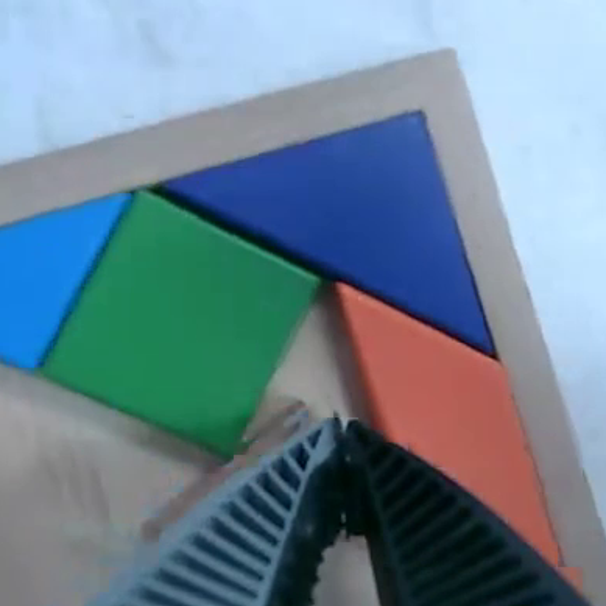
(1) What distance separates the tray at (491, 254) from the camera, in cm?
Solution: approx. 13.5cm
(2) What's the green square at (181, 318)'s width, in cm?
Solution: approx. 3.5cm
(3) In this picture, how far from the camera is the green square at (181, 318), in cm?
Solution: approx. 12.3cm
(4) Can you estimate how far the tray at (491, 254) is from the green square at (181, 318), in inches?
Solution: approx. 2.3in
